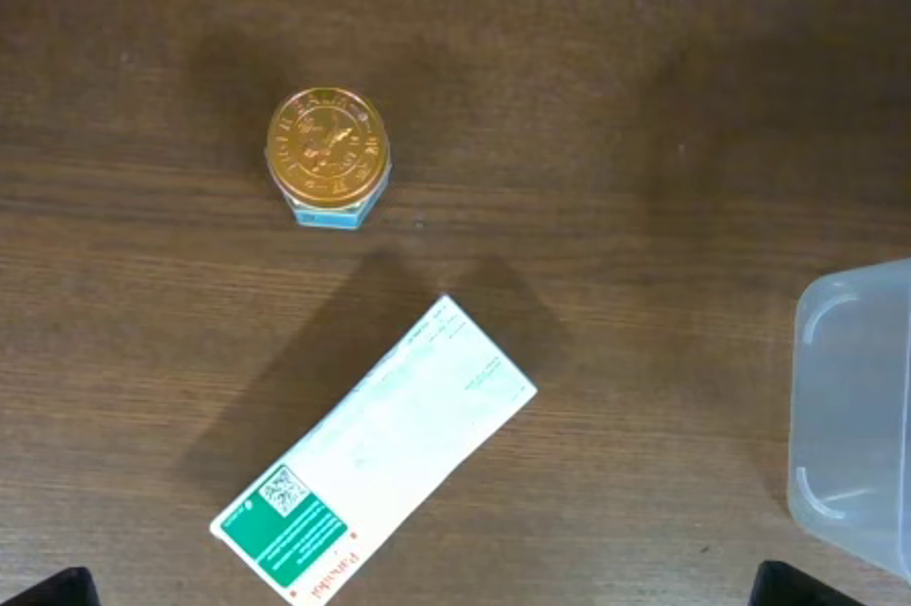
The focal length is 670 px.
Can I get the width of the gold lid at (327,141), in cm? Roughly 3.9 centimeters.
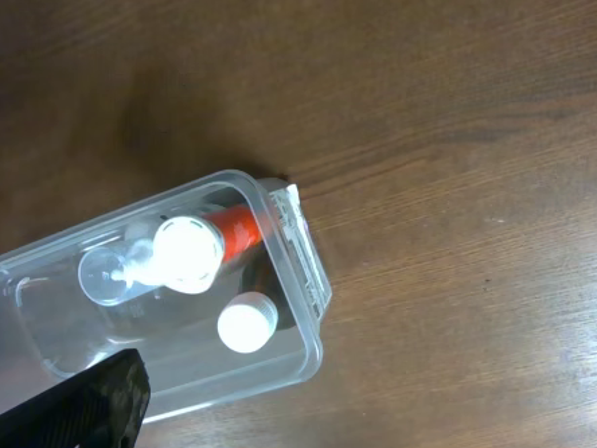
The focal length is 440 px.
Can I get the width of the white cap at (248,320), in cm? Roughly 3.5 centimeters.
